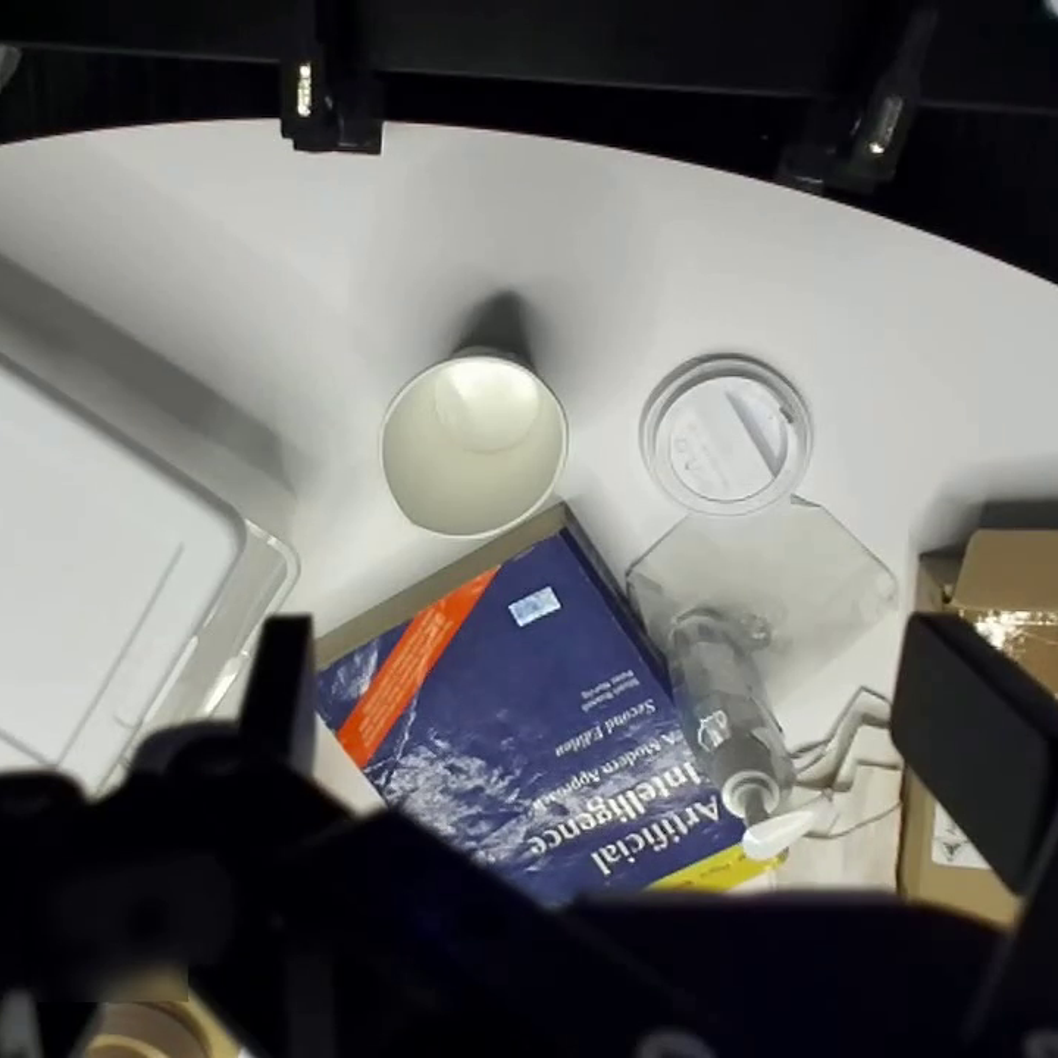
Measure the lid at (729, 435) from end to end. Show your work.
Real span ≈ 8.9 cm
Edge pixels: (642, 435), (810, 435)
Span in the image = 810 − 642 = 168 px
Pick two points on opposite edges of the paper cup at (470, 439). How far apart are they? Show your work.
Real span ≈ 8.4 cm
Edge pixels: (430, 369), (518, 522)
Span in the image = √((518 − 430)² + (522 − 369)²) = 177 px
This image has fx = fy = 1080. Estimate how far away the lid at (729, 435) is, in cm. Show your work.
Distance = focal length × real span ÷ span in the image = 1080 × 8.9 ÷ 168 = 57.2 cm
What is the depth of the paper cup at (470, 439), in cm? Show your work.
Distance = focal length × real span ÷ span in the image = 1080 × 8.4 ÷ 177 = 51.3 cm
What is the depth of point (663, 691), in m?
0.58
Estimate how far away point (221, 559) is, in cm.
50.5
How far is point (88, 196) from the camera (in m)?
0.59
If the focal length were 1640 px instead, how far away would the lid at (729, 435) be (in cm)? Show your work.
Distance = focal length × real span ÷ span in the image = 1640 × 8.9 ÷ 168 = 86.9 cm
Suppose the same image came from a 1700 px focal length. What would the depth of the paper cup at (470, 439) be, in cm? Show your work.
Distance = focal length × real span ÷ span in the image = 1700 × 8.4 ÷ 177 = 80.7 cm
